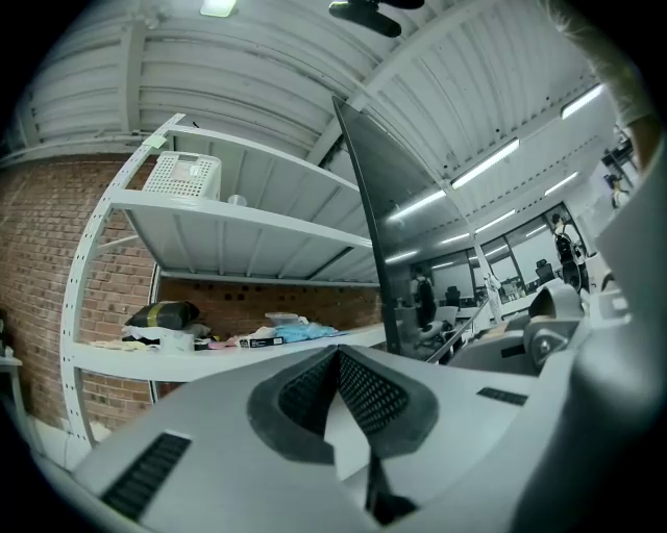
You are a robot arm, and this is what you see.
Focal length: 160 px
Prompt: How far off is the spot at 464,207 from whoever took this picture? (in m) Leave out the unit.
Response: 2.809

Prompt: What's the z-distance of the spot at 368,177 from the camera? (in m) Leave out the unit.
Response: 0.233

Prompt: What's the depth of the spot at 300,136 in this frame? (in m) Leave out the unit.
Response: 1.368

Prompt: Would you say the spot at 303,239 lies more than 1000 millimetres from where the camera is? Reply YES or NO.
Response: NO.

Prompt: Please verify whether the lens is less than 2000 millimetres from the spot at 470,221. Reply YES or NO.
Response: NO.

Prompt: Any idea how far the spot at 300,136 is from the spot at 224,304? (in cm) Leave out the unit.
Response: 173.1

